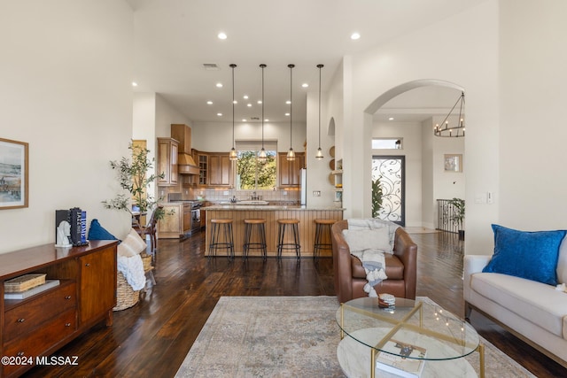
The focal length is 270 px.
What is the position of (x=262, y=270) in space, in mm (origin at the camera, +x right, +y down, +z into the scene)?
(-341, 1335, 4359)

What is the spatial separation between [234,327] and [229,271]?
72.9 inches

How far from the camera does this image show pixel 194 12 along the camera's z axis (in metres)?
3.76

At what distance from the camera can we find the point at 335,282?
10.7 ft

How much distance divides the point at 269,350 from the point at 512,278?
2247 millimetres

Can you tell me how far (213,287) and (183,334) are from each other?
3.87 ft

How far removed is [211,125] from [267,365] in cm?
900

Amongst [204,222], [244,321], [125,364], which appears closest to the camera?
[125,364]

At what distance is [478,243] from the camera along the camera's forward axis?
3508 millimetres

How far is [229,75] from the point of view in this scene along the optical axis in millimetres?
5863

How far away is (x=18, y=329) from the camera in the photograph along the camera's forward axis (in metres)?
1.67

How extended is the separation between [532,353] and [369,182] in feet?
10.5

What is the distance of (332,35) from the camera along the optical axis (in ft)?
14.3

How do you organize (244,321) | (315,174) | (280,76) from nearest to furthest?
(244,321) < (280,76) < (315,174)

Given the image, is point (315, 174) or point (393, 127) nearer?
point (315, 174)

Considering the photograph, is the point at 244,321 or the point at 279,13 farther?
the point at 279,13

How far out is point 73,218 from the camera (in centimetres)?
238

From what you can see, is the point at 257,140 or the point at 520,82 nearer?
the point at 520,82

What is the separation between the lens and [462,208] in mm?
7305

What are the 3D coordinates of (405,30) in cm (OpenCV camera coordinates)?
(193, -251, 421)

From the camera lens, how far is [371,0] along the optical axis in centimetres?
353

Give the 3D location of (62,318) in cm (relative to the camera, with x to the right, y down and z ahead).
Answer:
(-167, 98, 201)

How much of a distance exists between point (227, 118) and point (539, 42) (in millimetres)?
7997
